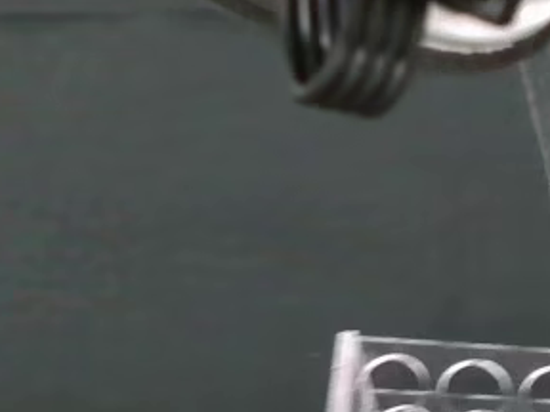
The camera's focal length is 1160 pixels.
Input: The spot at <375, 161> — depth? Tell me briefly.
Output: From the lens, the spot at <375, 161> is about 47.3cm away.
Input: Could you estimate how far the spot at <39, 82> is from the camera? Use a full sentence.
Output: In this image, the depth of the spot at <39, 82> is roughly 52.7cm.
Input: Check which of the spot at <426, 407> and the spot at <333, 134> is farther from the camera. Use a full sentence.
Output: Of the pair the spot at <426, 407> and the spot at <333, 134>, the one farther out is the spot at <333, 134>.
